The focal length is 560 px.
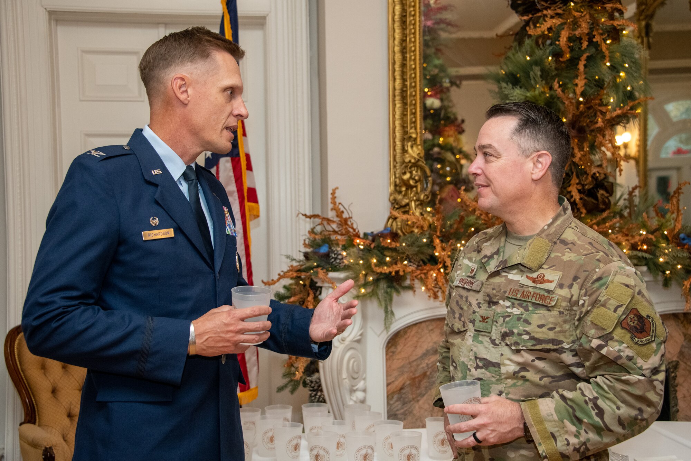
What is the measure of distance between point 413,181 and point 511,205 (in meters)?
1.64

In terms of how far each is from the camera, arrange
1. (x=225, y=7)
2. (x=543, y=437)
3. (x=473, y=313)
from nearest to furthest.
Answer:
(x=543, y=437) → (x=473, y=313) → (x=225, y=7)

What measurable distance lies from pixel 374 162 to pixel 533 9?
3.96 ft

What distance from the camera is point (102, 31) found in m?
3.45

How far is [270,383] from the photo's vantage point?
3486 millimetres

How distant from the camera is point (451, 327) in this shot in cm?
172

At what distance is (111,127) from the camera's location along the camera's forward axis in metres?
3.45

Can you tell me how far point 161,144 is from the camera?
1.54 m

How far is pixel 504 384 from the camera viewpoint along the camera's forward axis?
1.50m

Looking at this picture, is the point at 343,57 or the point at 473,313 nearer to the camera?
the point at 473,313

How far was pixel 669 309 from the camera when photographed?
299 centimetres

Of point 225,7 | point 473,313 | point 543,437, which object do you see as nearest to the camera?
point 543,437

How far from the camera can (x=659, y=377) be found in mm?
1336

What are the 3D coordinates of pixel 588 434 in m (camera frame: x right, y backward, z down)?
(0.58, -1.34, 0.49)

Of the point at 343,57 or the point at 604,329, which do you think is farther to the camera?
the point at 343,57

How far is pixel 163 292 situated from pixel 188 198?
0.97ft

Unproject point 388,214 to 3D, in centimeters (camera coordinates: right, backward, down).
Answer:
(25, -333, -9)

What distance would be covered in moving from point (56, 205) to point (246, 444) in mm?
1011

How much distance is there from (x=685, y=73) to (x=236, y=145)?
2.63 m

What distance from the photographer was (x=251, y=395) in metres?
3.00

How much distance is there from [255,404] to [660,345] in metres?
2.63

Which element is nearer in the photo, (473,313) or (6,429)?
(473,313)

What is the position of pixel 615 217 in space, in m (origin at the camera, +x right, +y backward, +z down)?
(1.47, -3.05, -0.07)
